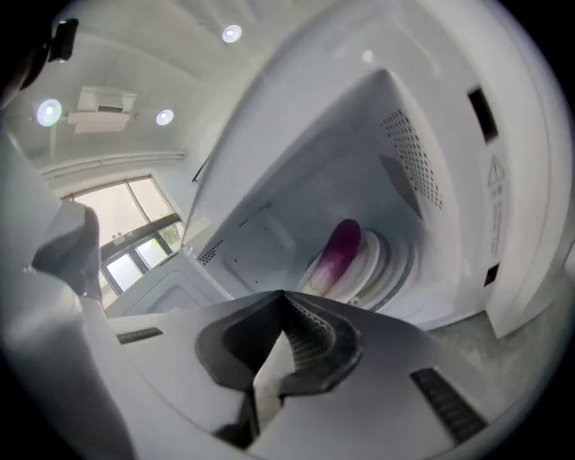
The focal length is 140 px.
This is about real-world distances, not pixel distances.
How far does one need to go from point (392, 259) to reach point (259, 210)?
0.31m

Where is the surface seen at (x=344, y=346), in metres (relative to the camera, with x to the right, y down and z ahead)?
(0.027, 0.055, 0.048)

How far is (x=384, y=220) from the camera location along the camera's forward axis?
0.23 meters

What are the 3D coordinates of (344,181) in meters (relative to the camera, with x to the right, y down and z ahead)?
(0.132, -0.105, 0.291)

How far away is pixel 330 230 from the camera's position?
0.36m

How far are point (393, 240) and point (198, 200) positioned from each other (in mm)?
265

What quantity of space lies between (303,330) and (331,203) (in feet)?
0.97

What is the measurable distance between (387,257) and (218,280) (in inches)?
10.79

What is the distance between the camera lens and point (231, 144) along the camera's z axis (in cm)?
6.7

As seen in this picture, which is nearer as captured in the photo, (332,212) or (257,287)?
(257,287)

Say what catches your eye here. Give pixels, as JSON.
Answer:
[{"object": "white turntable plate", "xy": [374, 261]}, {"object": "purple eggplant", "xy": [334, 253]}]

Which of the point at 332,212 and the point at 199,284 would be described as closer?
the point at 199,284

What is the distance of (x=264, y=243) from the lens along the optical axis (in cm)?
33.7

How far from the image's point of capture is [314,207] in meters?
0.35

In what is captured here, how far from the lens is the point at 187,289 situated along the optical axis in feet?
0.56

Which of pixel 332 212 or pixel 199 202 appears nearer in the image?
pixel 199 202

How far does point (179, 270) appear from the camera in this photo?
17.3 centimetres

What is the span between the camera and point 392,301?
11.8 centimetres
